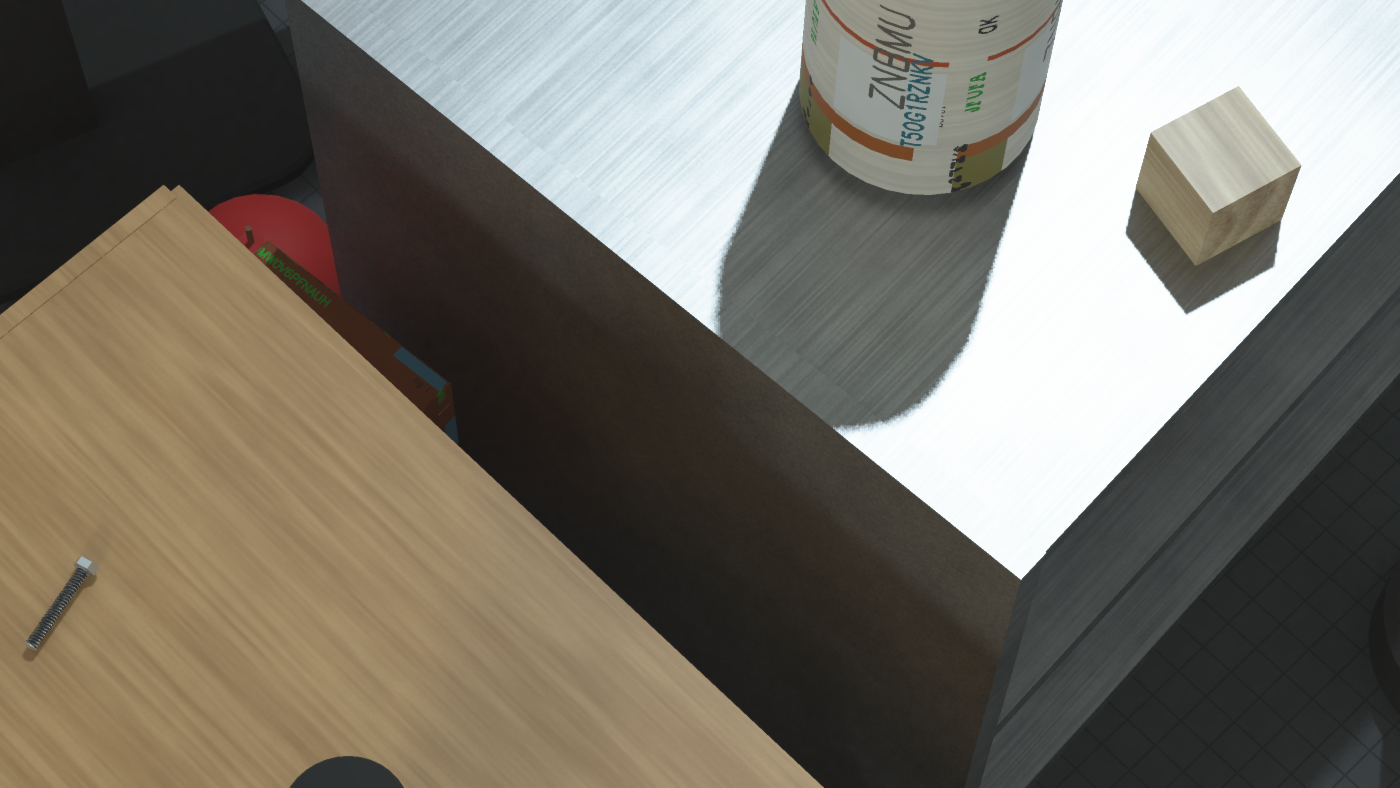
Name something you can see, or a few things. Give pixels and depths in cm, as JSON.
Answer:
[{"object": "bolt", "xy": [62, 600], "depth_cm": 87.7}]

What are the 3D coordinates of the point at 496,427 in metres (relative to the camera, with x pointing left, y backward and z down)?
(0.073, -1.111, 0.012)

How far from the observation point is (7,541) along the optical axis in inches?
35.02

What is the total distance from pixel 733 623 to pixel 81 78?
364mm

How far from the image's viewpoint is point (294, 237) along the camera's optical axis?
118.2 centimetres

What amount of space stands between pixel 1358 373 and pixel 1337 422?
0.024 m

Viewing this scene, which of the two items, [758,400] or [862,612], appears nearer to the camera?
[758,400]

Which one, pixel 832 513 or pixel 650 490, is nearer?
pixel 832 513

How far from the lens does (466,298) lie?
103.6 cm

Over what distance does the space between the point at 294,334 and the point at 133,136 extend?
36.7 cm

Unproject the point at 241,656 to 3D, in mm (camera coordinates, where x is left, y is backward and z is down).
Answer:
(130, -875, 75)

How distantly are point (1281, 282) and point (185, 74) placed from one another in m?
0.538

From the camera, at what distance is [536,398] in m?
1.057

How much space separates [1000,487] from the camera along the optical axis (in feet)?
2.888

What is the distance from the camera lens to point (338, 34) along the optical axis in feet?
3.112

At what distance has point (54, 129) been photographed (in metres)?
1.248

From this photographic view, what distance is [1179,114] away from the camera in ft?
3.075
